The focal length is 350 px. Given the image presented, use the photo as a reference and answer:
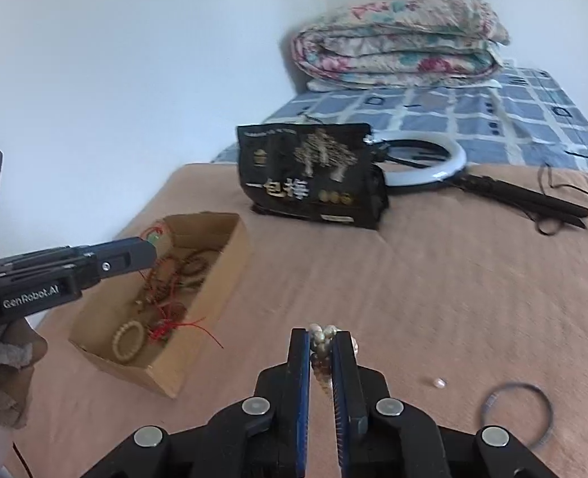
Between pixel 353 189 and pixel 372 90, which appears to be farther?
pixel 372 90

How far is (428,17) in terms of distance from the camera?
86.1 cm

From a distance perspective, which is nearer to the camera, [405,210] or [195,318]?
[195,318]

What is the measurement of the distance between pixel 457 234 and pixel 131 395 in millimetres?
468

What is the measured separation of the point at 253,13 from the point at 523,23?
114.8 centimetres

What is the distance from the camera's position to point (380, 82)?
1092 mm

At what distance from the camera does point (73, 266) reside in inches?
6.57

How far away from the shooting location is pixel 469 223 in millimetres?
444

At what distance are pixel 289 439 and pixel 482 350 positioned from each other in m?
0.300

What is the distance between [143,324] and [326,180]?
0.327 m

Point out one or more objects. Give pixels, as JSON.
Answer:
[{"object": "pearl necklace", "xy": [324, 336]}, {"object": "ring light", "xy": [424, 173]}]

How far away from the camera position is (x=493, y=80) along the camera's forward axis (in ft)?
3.216

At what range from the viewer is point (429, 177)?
1.680 ft

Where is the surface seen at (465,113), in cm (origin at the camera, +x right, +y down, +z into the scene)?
(45.1, -33.8, 79.8)

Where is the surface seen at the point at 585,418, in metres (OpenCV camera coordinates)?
(0.261, 0.162, 0.195)

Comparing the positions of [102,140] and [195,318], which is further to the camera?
[102,140]

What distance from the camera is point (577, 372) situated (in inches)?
9.14

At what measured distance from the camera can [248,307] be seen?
16.64 inches
